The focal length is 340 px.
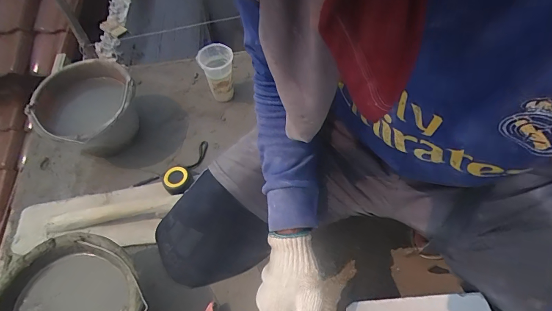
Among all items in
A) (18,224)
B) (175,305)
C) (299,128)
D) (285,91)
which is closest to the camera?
(285,91)

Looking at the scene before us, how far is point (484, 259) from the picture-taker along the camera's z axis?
1.535 feet

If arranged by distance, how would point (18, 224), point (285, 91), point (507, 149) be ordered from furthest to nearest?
1. point (18, 224)
2. point (285, 91)
3. point (507, 149)

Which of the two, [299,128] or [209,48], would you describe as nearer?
[299,128]

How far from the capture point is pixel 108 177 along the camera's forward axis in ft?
2.833

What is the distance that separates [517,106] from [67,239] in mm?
694

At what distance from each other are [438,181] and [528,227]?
0.152 m

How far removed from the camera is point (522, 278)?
44.5 centimetres

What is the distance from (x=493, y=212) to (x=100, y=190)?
0.821 m

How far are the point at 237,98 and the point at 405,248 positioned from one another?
0.610 m

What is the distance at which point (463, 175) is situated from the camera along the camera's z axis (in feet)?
1.203

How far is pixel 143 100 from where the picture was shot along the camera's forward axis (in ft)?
2.935

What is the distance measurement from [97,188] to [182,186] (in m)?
0.224

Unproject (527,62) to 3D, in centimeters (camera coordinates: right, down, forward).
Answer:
(15.2, -5.6, 20.3)

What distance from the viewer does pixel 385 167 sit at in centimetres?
50.7

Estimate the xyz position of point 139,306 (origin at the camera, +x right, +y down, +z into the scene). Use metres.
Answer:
(-0.230, 0.253, 0.563)

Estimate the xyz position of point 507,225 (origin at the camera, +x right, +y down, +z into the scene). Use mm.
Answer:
(319, 97, 463)

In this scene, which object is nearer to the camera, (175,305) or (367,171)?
(367,171)

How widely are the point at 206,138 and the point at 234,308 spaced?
0.432 m

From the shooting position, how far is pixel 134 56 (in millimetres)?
1377

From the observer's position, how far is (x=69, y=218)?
749 millimetres

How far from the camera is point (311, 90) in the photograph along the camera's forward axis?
0.320 metres

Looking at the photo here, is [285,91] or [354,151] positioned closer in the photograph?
[285,91]
